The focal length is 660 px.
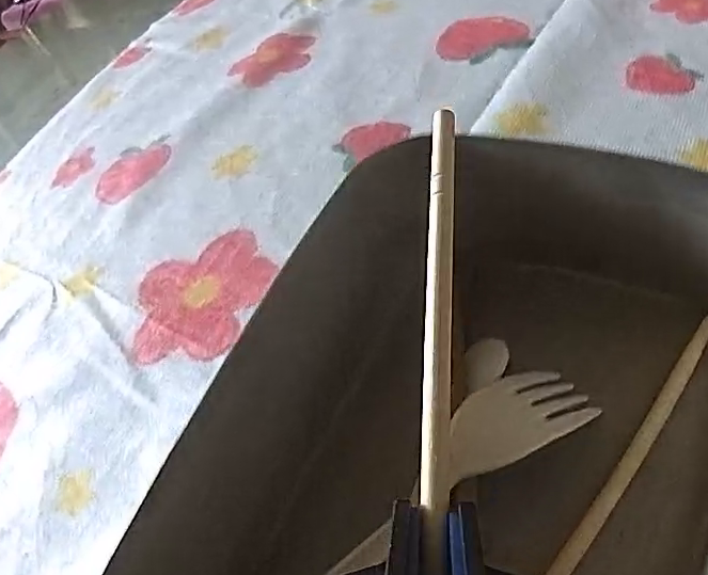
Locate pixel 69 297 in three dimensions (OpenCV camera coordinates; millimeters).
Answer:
(-136, 2, 295)

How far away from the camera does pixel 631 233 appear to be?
178mm

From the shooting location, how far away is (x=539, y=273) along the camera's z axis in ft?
0.69

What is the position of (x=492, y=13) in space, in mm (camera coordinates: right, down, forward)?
(73, -156, 342)

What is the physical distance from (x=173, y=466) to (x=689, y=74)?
0.875ft

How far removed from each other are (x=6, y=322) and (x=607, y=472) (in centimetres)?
28.4

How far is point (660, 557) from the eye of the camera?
0.14m

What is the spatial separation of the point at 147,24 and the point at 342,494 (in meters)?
0.47

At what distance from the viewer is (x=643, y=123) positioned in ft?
0.82

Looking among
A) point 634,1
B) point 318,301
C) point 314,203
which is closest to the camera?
point 318,301

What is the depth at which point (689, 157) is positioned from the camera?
23.0 cm

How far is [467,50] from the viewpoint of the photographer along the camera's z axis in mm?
321

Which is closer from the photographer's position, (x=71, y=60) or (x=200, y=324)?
(x=200, y=324)

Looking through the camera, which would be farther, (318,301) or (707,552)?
(318,301)

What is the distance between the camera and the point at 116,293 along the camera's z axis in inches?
11.12

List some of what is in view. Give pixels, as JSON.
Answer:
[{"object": "chopstick", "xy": [435, 326]}]

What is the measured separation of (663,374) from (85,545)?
0.648 feet

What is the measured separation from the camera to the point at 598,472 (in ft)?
0.54
